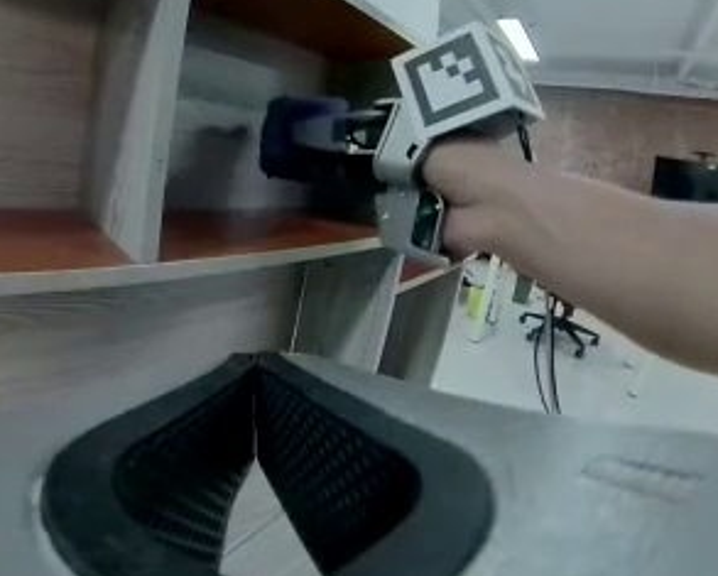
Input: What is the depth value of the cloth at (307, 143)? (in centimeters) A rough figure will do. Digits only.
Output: 30
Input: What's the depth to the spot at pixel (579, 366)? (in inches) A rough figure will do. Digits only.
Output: 112
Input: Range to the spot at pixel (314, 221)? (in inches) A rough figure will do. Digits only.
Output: 16
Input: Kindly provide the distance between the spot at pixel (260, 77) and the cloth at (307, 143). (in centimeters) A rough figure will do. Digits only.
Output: 13
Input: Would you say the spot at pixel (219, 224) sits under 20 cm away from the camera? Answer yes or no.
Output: No
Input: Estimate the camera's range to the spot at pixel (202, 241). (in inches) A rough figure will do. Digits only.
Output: 10
